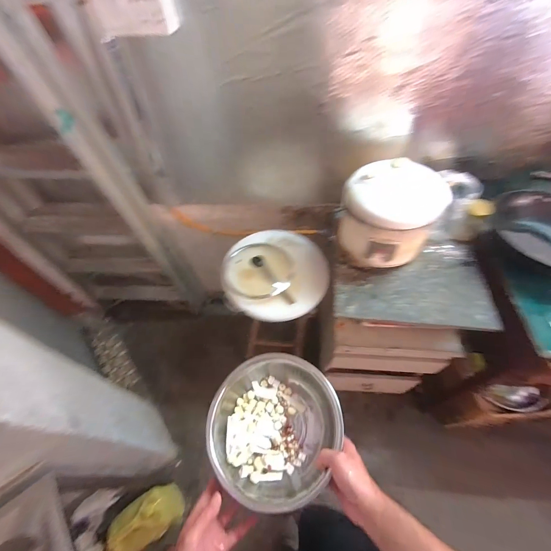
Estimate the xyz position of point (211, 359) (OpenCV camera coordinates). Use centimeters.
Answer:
(-37.8, 49.8, 162.3)

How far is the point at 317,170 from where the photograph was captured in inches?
42.57

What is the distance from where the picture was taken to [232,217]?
4.200 ft

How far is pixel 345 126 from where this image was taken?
3.035 feet

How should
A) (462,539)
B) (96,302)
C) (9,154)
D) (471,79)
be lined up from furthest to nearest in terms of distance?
1. (96,302)
2. (462,539)
3. (9,154)
4. (471,79)

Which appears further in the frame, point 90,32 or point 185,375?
point 185,375

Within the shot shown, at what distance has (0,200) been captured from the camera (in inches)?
41.70

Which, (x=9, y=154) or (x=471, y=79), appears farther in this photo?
(x=9, y=154)

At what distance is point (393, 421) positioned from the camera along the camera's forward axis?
1.382 meters

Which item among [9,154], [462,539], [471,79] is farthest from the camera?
[462,539]

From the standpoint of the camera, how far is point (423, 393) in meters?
1.378

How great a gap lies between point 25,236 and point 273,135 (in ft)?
3.883

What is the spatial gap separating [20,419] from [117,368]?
3.391 ft

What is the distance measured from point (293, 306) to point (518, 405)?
1.101 m

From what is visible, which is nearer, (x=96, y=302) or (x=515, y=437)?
(x=515, y=437)

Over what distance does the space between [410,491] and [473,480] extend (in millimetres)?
295

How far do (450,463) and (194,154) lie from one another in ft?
5.877

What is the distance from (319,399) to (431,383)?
1119 millimetres

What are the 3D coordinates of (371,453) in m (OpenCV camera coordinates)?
(0.467, 0.871, 1.340)

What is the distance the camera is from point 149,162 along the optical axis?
1.011 metres

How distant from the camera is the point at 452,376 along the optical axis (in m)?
1.294

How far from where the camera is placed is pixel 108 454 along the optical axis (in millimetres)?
753

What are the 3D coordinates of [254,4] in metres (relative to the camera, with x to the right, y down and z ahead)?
(-0.055, -0.718, 0.725)
